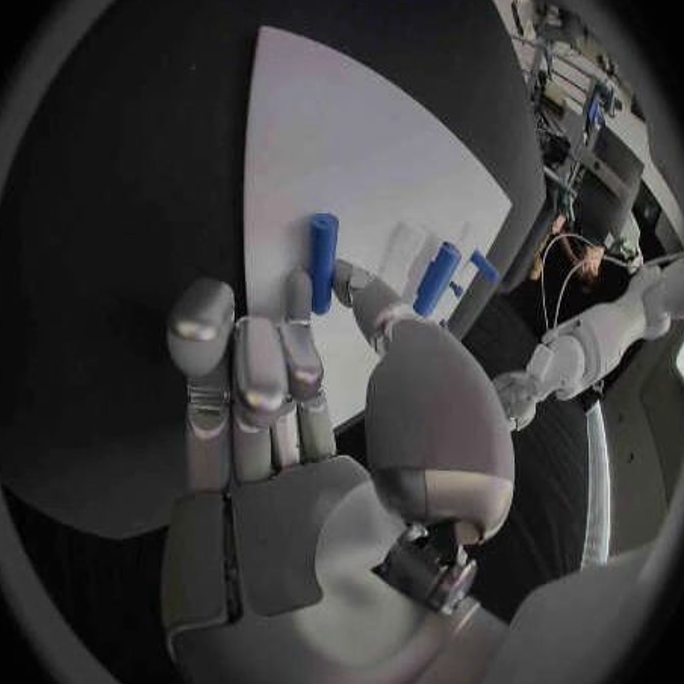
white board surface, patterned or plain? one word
Plain
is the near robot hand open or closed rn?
Partly closed, thumb and finger pinching
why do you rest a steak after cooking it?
Resting lets the juices redistribute so less runs out when you cut it.
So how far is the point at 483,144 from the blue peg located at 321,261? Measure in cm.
Best guess: 18.7 cm.
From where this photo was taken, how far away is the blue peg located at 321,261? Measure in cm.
Roughly 11.3 cm from the viewpoint.
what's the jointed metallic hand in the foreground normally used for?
Grasping and handling objects
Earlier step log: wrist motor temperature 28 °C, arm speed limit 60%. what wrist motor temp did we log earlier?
The wrist motor temperature was logged at 28 °C.
